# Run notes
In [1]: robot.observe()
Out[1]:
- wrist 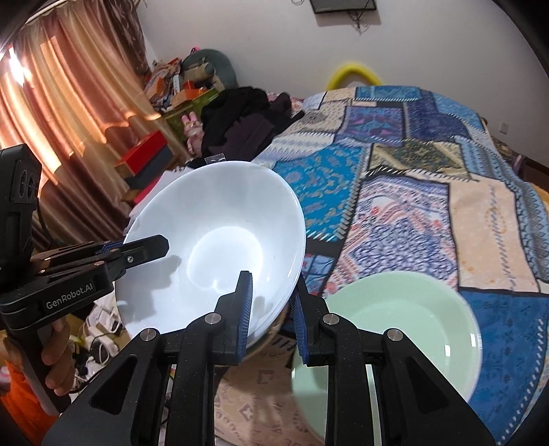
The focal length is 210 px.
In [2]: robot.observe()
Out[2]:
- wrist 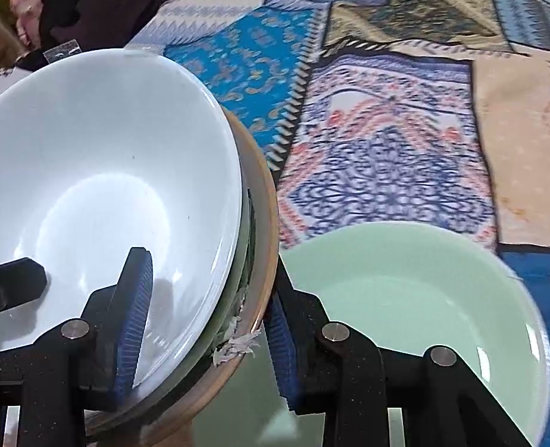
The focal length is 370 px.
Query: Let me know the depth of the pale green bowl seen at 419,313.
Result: around 18.7 cm
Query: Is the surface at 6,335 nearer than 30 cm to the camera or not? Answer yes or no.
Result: yes
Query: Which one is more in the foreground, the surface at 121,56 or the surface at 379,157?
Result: the surface at 121,56
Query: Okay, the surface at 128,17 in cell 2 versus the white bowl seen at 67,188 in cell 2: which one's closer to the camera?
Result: the white bowl seen at 67,188 in cell 2
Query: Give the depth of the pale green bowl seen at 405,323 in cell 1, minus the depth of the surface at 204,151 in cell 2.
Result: 4.0 cm
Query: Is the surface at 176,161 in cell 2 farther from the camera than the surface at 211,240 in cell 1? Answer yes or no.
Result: no
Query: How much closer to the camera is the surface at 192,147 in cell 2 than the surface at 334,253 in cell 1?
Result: 13.7 cm
